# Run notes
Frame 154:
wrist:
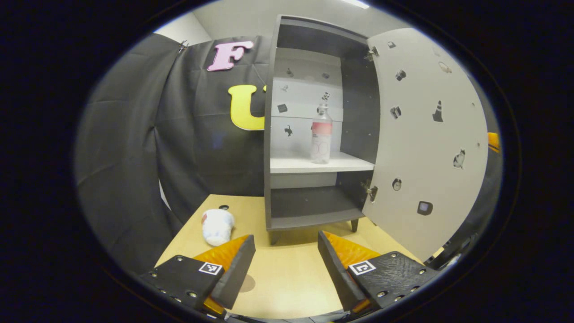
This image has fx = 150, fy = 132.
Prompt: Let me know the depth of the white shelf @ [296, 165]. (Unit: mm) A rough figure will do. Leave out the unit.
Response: 405

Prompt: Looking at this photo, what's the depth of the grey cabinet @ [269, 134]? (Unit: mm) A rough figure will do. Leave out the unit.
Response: 328

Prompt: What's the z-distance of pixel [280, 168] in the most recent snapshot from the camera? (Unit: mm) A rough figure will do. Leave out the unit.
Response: 373

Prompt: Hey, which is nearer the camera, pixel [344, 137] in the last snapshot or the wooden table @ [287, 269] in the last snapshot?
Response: wooden table @ [287, 269] in the last snapshot

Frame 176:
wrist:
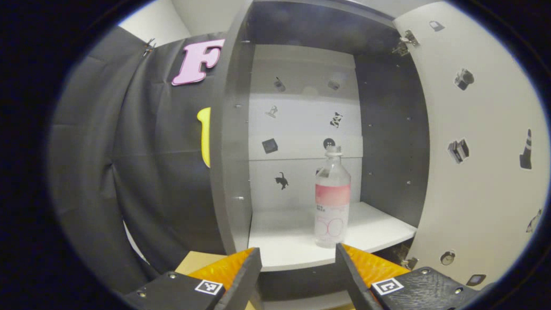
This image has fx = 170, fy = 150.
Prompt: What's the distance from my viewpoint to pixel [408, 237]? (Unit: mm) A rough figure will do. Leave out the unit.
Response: 225

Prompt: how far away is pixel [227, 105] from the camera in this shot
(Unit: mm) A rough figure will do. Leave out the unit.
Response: 202

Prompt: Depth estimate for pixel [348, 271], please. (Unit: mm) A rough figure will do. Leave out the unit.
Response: 82

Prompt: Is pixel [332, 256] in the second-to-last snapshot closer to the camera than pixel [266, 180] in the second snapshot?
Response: yes

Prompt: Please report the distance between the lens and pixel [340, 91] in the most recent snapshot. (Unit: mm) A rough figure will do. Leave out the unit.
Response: 503

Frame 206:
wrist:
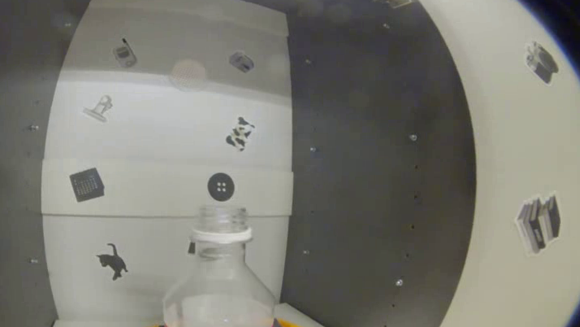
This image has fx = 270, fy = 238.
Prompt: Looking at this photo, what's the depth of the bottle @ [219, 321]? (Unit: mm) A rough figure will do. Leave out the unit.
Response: 89

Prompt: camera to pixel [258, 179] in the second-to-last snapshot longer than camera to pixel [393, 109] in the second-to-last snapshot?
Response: yes

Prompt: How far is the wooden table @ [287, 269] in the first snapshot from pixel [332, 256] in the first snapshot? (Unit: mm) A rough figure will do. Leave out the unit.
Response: 392

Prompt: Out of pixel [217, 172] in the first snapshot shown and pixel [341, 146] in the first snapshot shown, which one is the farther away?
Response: pixel [217, 172] in the first snapshot shown

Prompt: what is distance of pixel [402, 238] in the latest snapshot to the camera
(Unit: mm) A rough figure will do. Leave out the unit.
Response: 241

